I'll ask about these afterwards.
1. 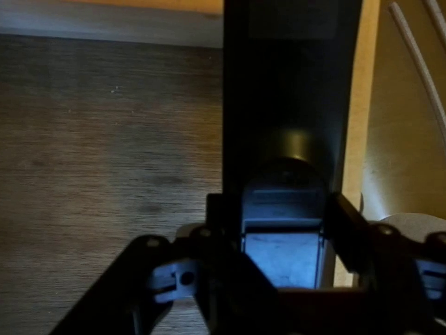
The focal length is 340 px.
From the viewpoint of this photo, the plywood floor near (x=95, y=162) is nine inches away.
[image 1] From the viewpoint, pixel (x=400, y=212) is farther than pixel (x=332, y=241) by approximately fourteen inches.
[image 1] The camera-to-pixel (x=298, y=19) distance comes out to five inches.
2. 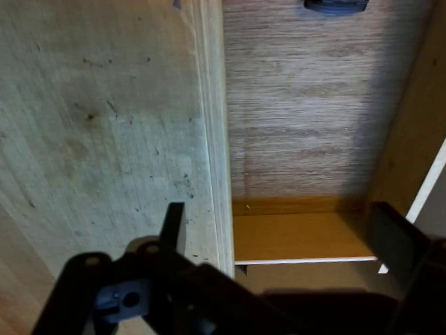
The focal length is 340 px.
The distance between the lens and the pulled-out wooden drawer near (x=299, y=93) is thirteen inches.
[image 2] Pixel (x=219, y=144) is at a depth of ten inches.
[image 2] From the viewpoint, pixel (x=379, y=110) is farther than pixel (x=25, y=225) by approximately two inches.
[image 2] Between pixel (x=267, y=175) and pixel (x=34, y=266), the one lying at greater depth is pixel (x=267, y=175).
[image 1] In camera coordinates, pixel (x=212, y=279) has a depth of four inches.
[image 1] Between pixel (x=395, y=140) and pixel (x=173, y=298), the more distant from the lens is pixel (x=395, y=140).
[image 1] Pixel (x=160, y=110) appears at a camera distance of ten inches.
